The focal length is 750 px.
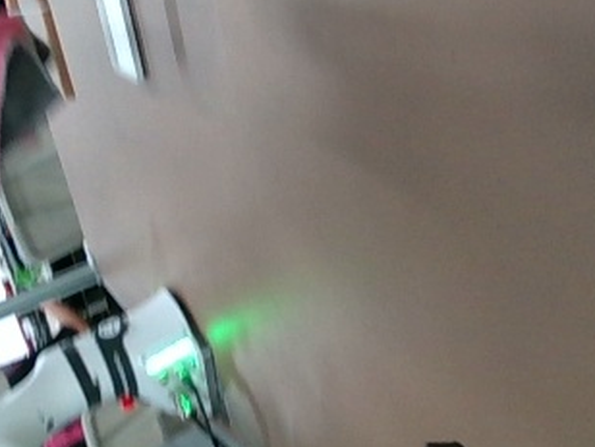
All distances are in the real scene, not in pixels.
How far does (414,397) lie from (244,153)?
29.5cm

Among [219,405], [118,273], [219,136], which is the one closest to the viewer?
[219,136]

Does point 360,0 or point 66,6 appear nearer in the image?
point 360,0

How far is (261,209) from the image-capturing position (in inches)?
31.32

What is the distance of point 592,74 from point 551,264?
124 mm

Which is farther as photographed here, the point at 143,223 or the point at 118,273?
the point at 118,273

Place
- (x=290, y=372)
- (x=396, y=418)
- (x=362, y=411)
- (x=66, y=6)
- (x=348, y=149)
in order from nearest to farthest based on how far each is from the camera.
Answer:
(x=348, y=149), (x=396, y=418), (x=362, y=411), (x=290, y=372), (x=66, y=6)

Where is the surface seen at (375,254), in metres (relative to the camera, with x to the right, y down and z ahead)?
(0.064, 0.025, 0.625)

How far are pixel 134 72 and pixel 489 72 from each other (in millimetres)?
626

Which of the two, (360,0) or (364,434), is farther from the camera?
(364,434)

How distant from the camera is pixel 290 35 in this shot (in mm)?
610

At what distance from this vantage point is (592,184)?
1.326ft

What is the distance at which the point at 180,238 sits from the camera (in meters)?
1.091

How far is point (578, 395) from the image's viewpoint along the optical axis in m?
0.478

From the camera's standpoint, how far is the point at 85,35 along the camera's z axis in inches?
44.21

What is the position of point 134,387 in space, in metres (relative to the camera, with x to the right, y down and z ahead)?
(-0.253, 0.253, 1.160)

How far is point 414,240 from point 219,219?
40.0 cm

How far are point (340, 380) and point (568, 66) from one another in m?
0.471

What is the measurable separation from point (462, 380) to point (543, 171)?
0.701 ft

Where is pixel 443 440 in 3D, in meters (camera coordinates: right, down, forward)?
(0.122, 0.181, 0.645)

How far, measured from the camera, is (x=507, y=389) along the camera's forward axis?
539mm

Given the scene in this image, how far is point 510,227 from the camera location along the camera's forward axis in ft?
1.549

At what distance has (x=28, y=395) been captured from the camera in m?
1.075
